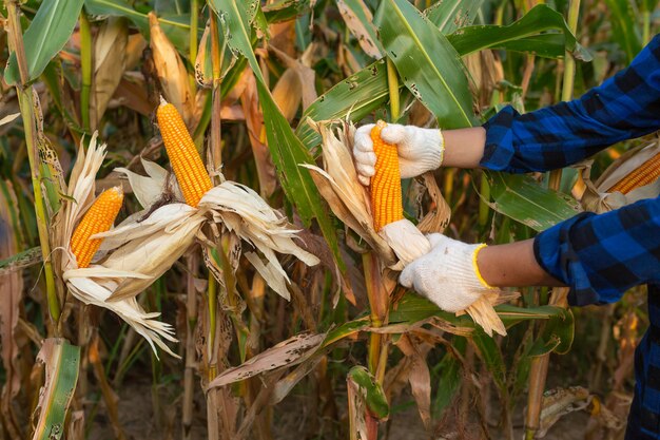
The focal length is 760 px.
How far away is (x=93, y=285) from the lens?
189 cm

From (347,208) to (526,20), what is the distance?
724mm

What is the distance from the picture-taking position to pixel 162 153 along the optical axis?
8.93ft

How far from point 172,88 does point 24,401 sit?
5.77 feet

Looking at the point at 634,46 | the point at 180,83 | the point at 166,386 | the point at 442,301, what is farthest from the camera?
the point at 166,386

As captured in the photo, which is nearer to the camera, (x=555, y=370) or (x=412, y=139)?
(x=412, y=139)

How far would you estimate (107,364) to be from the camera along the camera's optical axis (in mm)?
3629

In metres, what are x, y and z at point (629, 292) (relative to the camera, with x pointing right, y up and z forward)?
(1.27, -0.31, 3.23)

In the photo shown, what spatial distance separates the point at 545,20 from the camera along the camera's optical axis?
6.61 feet

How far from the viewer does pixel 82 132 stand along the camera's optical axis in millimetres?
2312

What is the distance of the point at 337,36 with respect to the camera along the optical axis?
3045 millimetres

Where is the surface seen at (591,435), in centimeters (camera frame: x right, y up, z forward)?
(98, -80, 284)

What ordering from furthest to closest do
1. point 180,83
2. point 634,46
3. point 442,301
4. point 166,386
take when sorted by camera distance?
point 166,386 > point 634,46 > point 180,83 > point 442,301

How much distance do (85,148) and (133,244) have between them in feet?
2.23

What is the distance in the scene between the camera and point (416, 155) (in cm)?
194

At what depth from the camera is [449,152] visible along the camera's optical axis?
2.00m

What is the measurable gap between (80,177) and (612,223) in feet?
4.19

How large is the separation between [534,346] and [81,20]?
66.8 inches

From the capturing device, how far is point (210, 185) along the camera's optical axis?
6.28 ft

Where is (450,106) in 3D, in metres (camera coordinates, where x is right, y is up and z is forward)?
(0.32, 0.31, 2.04)

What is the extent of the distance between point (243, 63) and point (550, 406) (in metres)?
1.47

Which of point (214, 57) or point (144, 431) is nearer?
point (214, 57)

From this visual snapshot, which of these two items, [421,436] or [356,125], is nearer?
[356,125]
